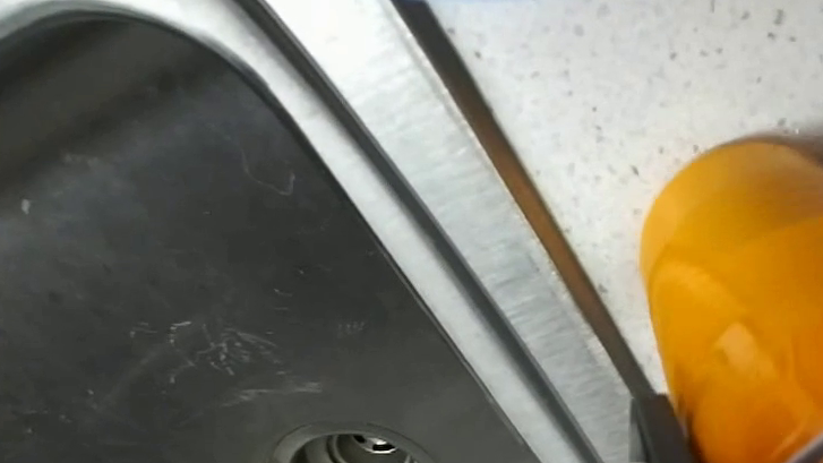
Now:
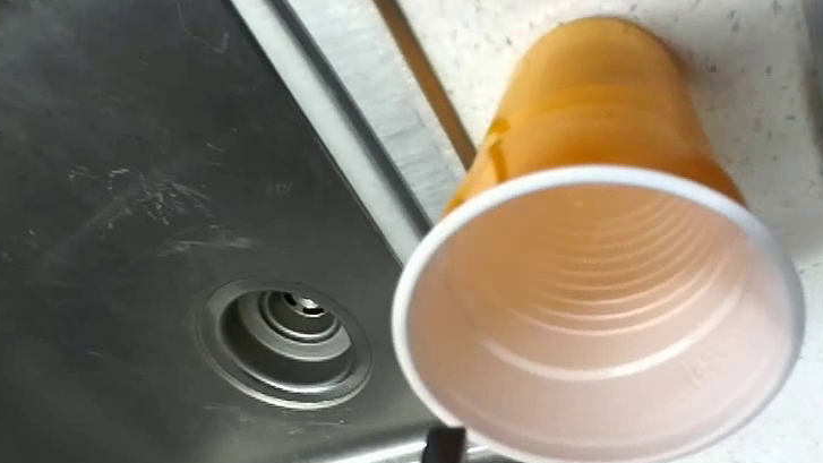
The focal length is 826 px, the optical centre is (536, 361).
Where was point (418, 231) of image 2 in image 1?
[528, 383]
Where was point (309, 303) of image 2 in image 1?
[379, 441]
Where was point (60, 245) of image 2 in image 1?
[120, 403]
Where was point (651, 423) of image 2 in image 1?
out of view
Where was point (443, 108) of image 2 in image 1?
[558, 248]
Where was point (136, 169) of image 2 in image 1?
[198, 320]
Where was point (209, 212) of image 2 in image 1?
[276, 358]
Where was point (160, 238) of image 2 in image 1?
[224, 388]
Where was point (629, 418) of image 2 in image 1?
out of view
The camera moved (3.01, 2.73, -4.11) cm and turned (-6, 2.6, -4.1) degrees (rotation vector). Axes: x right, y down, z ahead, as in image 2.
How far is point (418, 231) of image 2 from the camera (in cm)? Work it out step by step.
Match in image 1: (528, 383)
Lens distortion: small
Corrected for the turn = (528, 383) rotated by (6, -2.6, 4.1) degrees = (492, 294)
Disparity in x = 492 - 418 = 74 px
Pixels from centre = 492 - 536 = -44 px
Depth = (focal length * move right - pixels from centre * move ahead) / disparity = (826 * 3.01 - (-44) * (-4.11)) / 74 = (2486.26 - 180.84) / 74 = 2305.42 / 74 = 31.2 cm
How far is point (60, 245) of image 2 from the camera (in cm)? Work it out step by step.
Match in image 1: (120, 403)
Lens distortion: small
Corrected for the turn = (120, 403) rotated by (6, -2.6, 4.1) degrees = (72, 284)
Disparity in y = 284 - 245 = 39 px
Pixels from centre = 284 - 361 = -77 px
Depth = (focal length * move down - pixels from centre * move ahead) / disparity = (826 * 2.73 - (-77) * (-4.11)) / 39 = (2254.98 - 316.47) / 39 = 1938.51 / 39 = 49.7 cm
